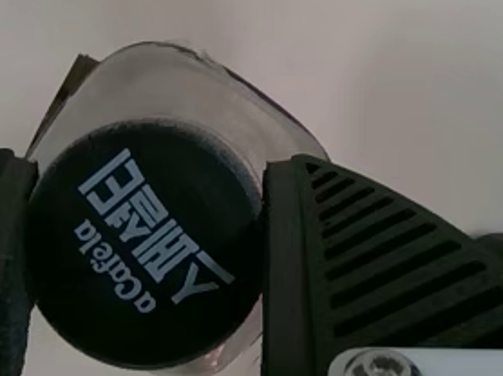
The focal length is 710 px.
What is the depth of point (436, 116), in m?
0.316
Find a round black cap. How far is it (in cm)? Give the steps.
Pixel: (142, 246)
Opposite edges: (143, 123), (143, 367)
Size in the image = 367 − 123 = 244 px
Actual size ≈ 4.1 cm
Depth = focal length × actual size / size in the image = 710 × 4.1 / 244 = 11.9 cm
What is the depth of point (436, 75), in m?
0.318
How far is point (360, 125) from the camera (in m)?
0.318
